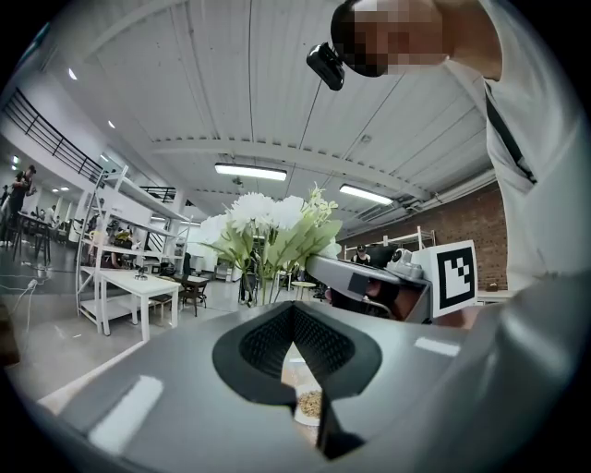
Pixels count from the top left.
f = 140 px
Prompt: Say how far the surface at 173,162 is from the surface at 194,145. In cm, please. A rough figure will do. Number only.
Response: 112

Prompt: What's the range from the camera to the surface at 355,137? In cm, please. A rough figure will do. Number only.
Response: 170

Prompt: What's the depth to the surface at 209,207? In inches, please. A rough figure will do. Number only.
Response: 181

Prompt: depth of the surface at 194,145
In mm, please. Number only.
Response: 1764

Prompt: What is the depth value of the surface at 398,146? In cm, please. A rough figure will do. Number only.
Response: 165

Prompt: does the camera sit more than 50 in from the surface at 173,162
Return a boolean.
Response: true

